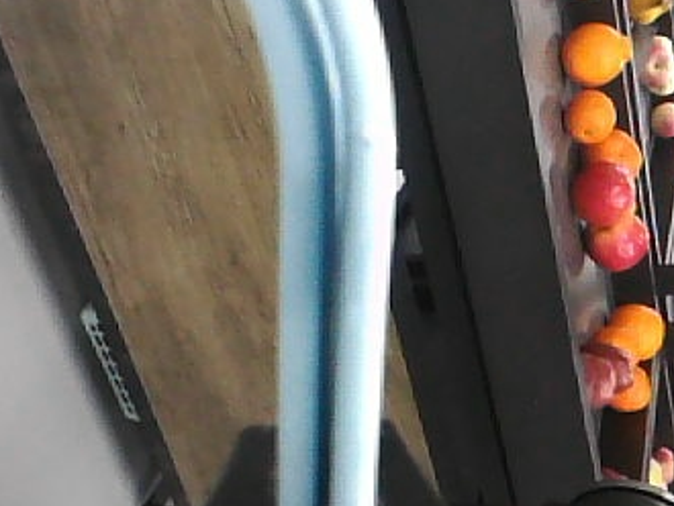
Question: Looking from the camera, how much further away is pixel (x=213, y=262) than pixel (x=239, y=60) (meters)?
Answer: 0.17 metres

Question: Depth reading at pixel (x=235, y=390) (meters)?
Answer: 1.39 metres

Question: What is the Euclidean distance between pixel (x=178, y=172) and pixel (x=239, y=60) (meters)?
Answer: 0.18 metres

